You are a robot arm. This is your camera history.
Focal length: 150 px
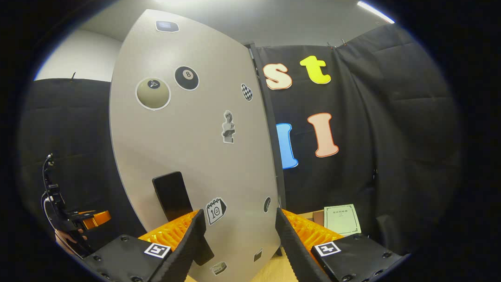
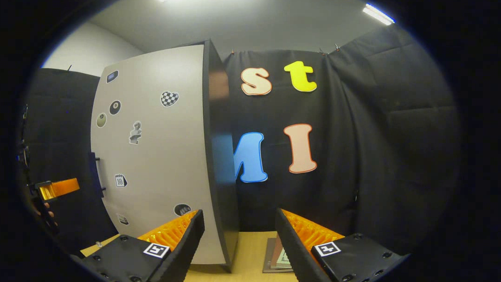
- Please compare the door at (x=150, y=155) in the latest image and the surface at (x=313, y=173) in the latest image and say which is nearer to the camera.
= door at (x=150, y=155) in the latest image
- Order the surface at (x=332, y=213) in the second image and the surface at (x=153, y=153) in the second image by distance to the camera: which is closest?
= surface at (x=153, y=153) in the second image
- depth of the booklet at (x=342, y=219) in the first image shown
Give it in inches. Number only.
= 19.8
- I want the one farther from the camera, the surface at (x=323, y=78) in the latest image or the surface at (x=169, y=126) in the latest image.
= surface at (x=323, y=78) in the latest image
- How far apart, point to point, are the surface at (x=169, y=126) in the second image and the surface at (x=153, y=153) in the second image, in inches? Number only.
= 3.6
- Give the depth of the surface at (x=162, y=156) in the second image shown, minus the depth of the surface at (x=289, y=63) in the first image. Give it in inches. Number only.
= -22.4
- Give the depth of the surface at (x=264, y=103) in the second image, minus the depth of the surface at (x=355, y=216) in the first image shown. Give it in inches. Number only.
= 13.7
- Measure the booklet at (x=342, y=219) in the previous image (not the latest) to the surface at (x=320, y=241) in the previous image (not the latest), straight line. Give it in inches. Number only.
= 26.0
